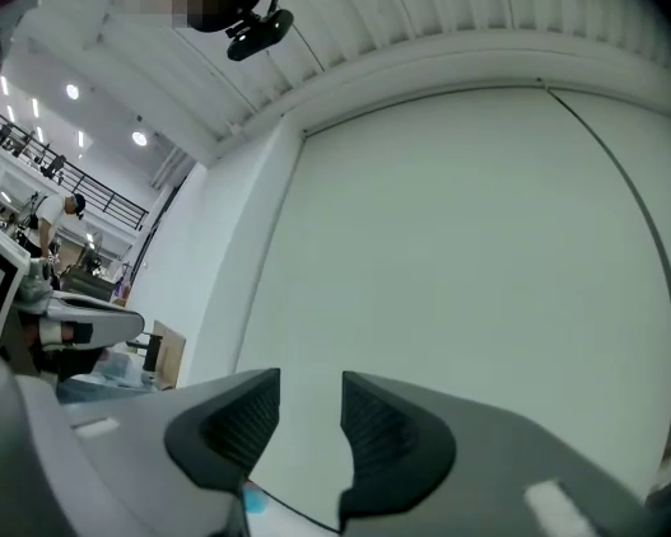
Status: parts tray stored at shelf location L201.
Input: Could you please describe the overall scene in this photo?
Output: The view is tilted and looks past two dark-tipped gripper jaws towards a large, pale, blank surface. On the left is a bright indoor space with a person in a white top and dark cap, some equipment, and an upper level with a dark railing. The ceiling is white with visible ridges and several lights.
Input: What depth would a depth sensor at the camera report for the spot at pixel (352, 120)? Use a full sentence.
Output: The estimated depth of the spot at pixel (352, 120) from the camera is 1154 mm.
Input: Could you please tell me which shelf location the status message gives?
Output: L201
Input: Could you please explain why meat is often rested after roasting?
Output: Resting lets the juices settle, so less is lost when the meat is carved.
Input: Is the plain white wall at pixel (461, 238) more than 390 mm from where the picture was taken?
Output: Yes.
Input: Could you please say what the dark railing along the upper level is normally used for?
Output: Keeping people from falling
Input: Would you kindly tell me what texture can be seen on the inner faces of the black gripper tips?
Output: They have a ribbed texture of fine ridges.
